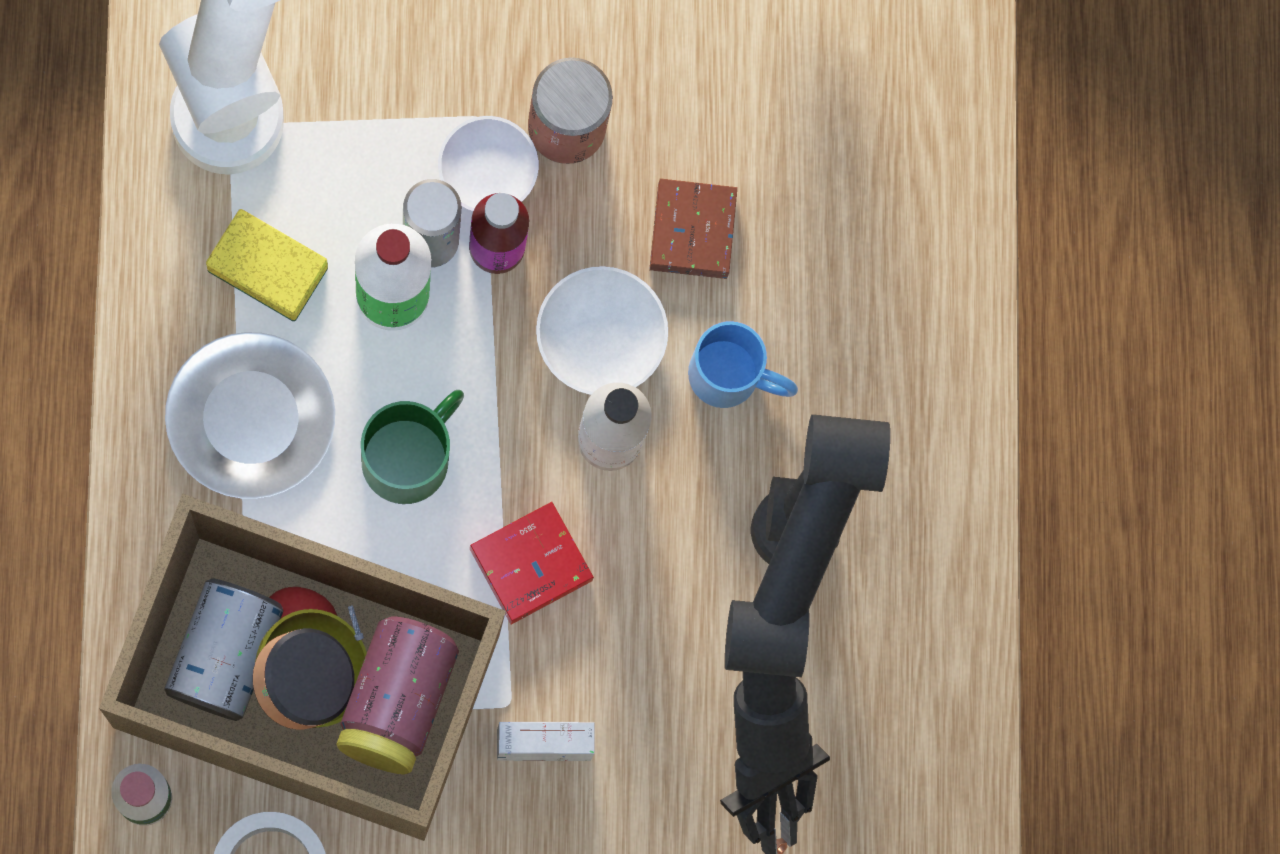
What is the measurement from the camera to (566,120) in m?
3.32

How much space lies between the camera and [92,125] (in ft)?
13.28

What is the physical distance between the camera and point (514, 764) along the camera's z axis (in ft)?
10.90

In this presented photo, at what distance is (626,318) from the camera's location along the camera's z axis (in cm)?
340.1

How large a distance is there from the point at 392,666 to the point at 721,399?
42.8cm

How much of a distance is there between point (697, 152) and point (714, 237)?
0.306ft

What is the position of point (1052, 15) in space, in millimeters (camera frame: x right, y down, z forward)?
(470, -469, 4148)

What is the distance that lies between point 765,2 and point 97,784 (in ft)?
3.17

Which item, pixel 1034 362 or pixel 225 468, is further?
pixel 1034 362

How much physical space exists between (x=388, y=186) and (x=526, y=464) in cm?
29.3

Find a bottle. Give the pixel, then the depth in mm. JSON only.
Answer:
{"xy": [141, 794], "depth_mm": 3192}

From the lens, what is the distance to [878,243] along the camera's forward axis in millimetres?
3435

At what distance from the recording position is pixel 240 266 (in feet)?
11.00

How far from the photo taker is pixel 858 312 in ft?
11.23

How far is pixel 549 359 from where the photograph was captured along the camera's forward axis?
11.048 feet

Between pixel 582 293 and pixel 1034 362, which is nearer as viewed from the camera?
pixel 582 293

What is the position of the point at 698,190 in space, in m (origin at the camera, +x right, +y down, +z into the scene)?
(0.055, -0.221, 3.406)
